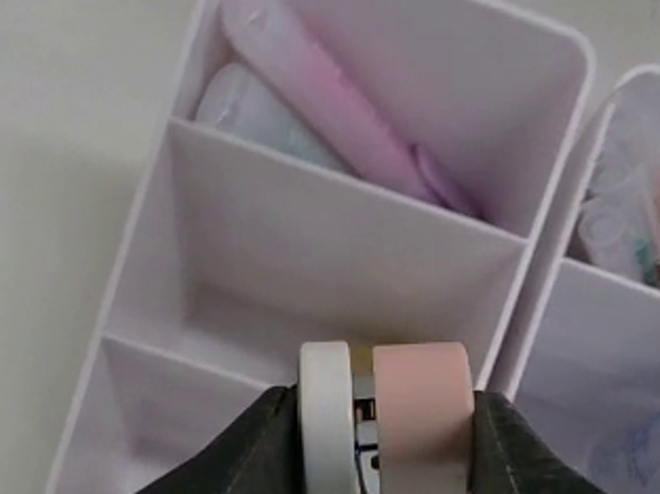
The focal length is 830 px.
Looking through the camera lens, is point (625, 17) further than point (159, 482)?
Yes

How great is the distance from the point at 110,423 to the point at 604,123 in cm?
15.5

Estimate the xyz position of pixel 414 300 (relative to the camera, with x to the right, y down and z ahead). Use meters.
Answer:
(0.026, 0.017, 0.252)

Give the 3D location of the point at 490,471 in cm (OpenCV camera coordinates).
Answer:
(2.2, 3.1, 11.1)

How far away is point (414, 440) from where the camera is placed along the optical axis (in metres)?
0.135

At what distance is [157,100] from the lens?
1.110 feet

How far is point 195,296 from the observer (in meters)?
0.297

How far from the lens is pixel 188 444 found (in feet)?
0.876

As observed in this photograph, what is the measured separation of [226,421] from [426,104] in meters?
0.106

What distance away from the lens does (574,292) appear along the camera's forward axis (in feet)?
0.684

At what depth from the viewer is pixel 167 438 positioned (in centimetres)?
26.6

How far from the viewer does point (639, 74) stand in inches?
7.87

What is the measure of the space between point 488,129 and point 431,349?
11.4cm

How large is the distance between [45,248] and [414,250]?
153 millimetres

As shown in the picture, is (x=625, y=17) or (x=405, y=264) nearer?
(x=405, y=264)

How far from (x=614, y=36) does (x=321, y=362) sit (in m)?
0.292

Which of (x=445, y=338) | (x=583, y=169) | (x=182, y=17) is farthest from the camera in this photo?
(x=182, y=17)

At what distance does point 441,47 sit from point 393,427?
11.9 cm

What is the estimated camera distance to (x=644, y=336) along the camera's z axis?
0.715 ft

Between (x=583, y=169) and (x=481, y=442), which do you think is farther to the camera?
(x=583, y=169)

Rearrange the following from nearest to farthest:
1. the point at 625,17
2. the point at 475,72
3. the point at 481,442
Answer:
the point at 481,442
the point at 475,72
the point at 625,17

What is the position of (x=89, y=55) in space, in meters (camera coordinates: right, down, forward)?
(-0.094, -0.074, 0.344)

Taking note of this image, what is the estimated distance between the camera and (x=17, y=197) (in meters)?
0.317
